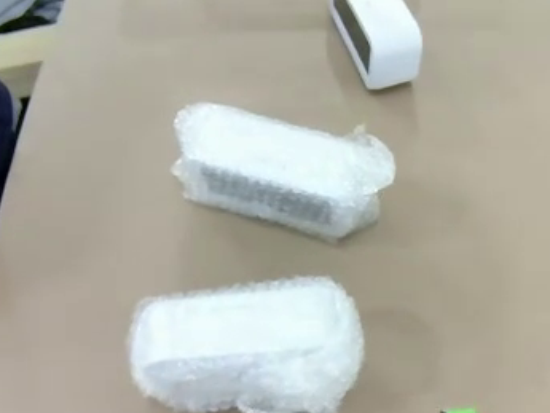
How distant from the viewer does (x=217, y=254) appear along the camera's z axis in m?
0.48

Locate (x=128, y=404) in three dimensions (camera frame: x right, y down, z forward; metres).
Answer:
(-0.116, 0.153, 0.426)

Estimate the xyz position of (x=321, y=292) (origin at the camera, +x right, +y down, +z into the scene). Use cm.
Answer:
(3.0, 5.6, 37.6)

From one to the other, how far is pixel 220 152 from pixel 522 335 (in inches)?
10.99

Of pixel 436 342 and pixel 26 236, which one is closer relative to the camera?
pixel 436 342

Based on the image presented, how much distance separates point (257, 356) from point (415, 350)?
14.3 cm

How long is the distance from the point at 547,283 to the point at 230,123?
0.29m

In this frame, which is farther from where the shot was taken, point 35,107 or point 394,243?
point 35,107

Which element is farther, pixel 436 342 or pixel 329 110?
pixel 329 110

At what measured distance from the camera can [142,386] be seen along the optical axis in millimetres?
367

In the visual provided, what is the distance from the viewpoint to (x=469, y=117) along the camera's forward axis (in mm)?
535

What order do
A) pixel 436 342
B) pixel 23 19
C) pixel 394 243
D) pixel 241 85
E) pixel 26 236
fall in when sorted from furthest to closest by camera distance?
pixel 23 19
pixel 241 85
pixel 26 236
pixel 394 243
pixel 436 342

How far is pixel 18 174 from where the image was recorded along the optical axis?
0.54 metres

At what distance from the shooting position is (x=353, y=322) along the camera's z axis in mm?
366

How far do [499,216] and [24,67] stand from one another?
1.48 metres

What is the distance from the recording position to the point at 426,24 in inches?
23.55

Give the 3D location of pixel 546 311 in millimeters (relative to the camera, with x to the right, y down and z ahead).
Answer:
(223, 82, 435)

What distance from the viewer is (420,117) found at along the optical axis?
21.15 inches

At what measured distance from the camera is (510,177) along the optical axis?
0.50 m

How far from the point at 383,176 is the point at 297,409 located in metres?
0.17

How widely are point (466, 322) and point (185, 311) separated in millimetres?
222

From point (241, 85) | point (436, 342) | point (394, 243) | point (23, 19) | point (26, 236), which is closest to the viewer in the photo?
point (436, 342)

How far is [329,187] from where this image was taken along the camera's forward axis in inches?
16.44
